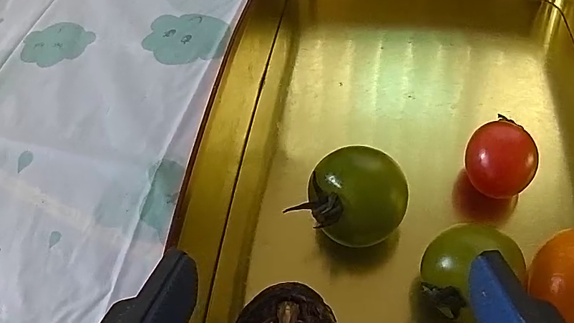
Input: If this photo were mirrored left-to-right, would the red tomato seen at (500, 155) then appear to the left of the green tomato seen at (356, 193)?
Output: yes
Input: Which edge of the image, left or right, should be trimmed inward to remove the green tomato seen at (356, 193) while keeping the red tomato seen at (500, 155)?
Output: left
